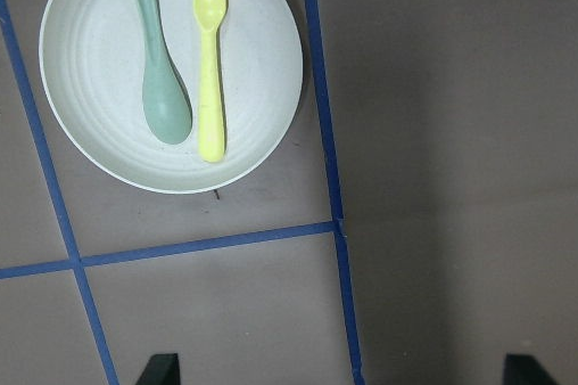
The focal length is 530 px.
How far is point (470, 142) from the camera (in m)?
0.446
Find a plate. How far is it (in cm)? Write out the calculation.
Location: (92, 39)
Opposite edges: (40, 59), (302, 59)
Span in the image = 302 - 40 = 262 px
Real span ≈ 20.0 cm
Depth = focal length × real span / span in the image = 530 × 20.0 / 262 = 40.5 cm
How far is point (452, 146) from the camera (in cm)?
44.6
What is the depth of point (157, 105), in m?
0.423
